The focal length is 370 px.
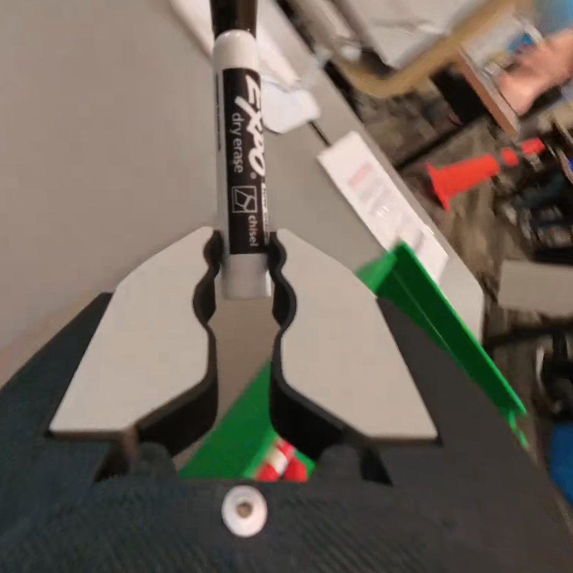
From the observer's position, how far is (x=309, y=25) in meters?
0.375

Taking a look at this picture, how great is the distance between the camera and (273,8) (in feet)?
2.050

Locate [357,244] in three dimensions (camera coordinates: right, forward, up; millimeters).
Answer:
(93, 520, 62)

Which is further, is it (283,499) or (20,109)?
(20,109)

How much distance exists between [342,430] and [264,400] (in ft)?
0.633

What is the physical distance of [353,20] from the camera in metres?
0.362

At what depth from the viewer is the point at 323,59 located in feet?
1.458

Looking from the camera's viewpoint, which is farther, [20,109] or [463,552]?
[20,109]

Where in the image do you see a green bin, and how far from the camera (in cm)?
(441, 329), 39.6 cm

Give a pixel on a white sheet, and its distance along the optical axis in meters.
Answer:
(378, 190), 0.627 meters

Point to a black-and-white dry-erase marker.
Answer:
(238,147)

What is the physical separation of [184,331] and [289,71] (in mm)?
598

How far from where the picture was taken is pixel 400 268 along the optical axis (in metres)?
0.381

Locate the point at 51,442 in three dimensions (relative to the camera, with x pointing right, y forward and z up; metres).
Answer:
(-0.040, 0.061, -0.026)

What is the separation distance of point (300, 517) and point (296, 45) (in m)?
0.735

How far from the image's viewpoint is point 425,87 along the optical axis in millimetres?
4182

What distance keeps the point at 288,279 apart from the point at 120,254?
21.2 centimetres

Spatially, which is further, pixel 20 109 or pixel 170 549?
pixel 20 109

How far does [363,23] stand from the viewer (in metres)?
0.361

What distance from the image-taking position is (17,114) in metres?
0.247
